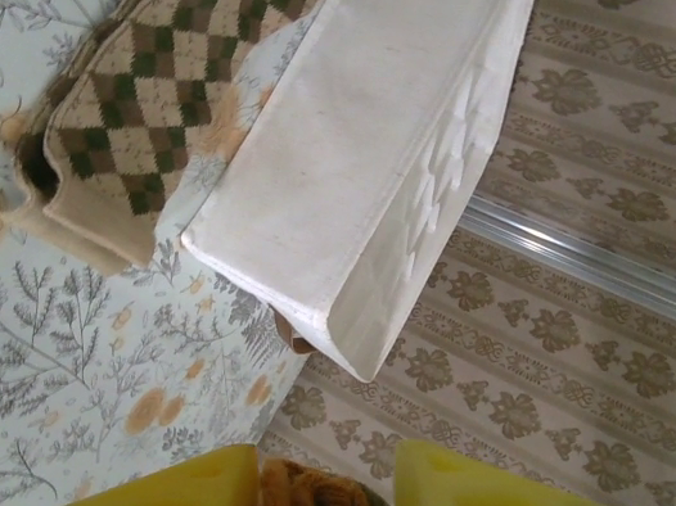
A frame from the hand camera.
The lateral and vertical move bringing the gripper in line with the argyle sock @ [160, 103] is 7.6 centimetres left and 4.6 centimetres up.
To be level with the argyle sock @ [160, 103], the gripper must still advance 17.6 centimetres.
